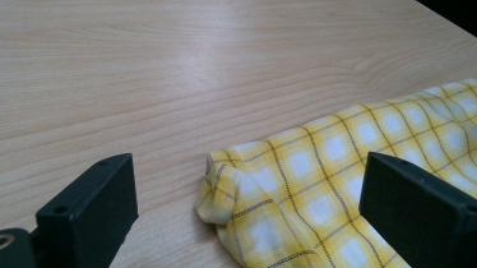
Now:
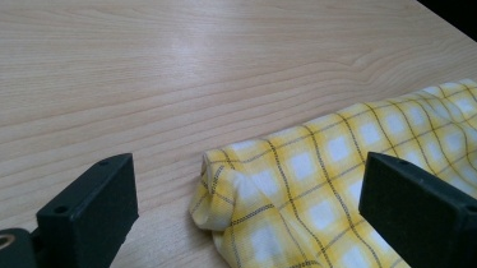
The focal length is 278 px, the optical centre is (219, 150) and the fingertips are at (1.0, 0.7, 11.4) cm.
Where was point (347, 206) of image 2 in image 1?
[345, 201]
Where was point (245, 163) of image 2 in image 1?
[246, 162]
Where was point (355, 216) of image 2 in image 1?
[353, 211]
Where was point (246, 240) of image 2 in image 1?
[247, 232]
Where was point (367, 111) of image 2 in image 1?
[365, 112]
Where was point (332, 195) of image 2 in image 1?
[330, 192]
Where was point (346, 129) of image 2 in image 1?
[343, 129]
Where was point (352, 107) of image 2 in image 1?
[350, 109]
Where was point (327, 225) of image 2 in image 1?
[325, 219]
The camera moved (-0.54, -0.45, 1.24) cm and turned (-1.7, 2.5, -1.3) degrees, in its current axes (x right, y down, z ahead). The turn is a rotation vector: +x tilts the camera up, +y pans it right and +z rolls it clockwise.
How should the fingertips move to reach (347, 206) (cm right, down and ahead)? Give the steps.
In image 1: (345, 201)
Lens distortion: small
Corrected for the turn = (345, 201) rotated by (1.7, -2.5, 1.3) degrees = (329, 194)
Parallax in x = 329 − 347 = -18 px
Pixels from centre = 329 − 219 = 110 px
Depth = (focal length × move right − pixels from centre × move ahead) / parallax = (278 × (-0.54) − 110 × 1.24) / (-18) = (-150.12 − 136.4) / (-18) = -286.52 / (-18) = 15.9 cm
Right of the camera = (x − centre x) × depth / focal length = (347 − 219) × 15.9 / 278 = 7.3 cm
Down from the camera = (y − centre y) × depth / focal length = (206 − 150) × 15.9 / 278 = 3.2 cm
Offset = (right, down, depth) − fingertips = (7.3, 3.2, 15.9) − (1.0, 0.7, 11.4) = (6.3, 2.5, 4.5) cm
Between the fingers? no
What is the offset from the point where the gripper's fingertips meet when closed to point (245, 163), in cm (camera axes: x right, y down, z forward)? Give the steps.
In image 1: (246, 162)
Lens distortion: small
Corrected for the turn = (246, 162) rotated by (1.7, -2.5, 1.3) degrees = (234, 154)
Parallax in x = 234 − 245 = -11 px
Pixels from centre = 234 − 219 = 15 px
Depth = (focal length × move right − pixels from centre × move ahead) / parallax = (278 × (-0.54) − 15 × 1.24) / (-11) = (-150.12 − 18.6) / (-11) = -168.72 / (-11) = 15.3 cm
Right of the camera = (x − centre x) × depth / focal length = (245 − 219) × 15.3 / 278 = 1.4 cm
Down from the camera = (y − centre y) × depth / focal length = (163 − 150) × 15.3 / 278 = 0.7 cm
Offset = (right, down, depth) − fingertips = (1.4, 0.7, 15.3) − (1.0, 0.7, 11.4) = (0.4, 0.0, 3.9) cm
Between the fingers? no
